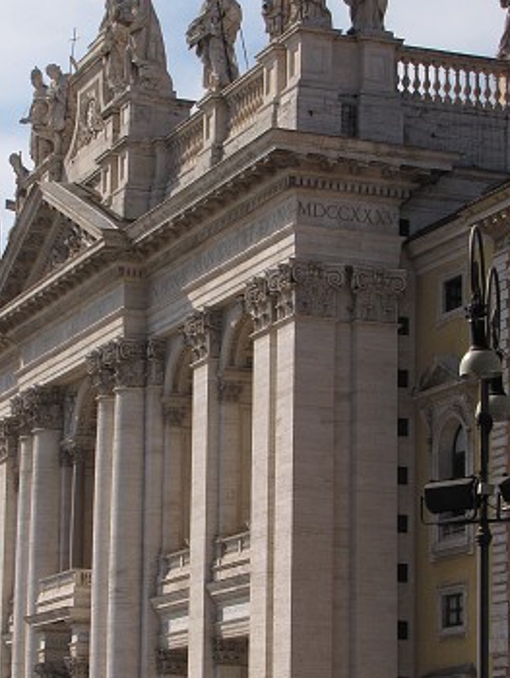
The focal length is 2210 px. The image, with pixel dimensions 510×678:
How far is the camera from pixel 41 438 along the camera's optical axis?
61.1m

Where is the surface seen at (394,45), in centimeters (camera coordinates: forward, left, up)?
(4744, -298, 626)

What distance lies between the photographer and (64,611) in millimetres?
56692

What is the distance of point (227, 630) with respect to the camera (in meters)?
47.8

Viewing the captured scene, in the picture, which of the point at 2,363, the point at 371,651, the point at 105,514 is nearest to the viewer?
the point at 371,651

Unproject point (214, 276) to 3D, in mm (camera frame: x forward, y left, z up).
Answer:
(49841, 917, 1418)

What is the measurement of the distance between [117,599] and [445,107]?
14198 millimetres

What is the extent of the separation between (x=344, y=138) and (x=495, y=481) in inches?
310

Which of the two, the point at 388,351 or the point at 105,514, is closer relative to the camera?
the point at 388,351

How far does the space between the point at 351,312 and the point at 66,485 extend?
1720cm

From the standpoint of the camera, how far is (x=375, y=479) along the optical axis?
45343 mm

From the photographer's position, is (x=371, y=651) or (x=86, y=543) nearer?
(x=371, y=651)

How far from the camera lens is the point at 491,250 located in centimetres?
4354

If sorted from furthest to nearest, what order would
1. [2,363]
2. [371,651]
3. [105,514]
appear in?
[2,363], [105,514], [371,651]

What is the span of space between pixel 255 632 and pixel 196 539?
459cm

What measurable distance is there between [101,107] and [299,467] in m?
18.0

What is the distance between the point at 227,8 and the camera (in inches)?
2069

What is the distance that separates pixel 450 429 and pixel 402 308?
10.2 feet

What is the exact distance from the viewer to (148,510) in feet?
174

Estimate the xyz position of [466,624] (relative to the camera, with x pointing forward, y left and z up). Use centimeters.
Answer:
(4334, -415, -562)

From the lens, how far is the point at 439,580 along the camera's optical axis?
1753 inches

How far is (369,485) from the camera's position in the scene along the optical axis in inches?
1781

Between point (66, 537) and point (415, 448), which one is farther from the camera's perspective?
point (66, 537)
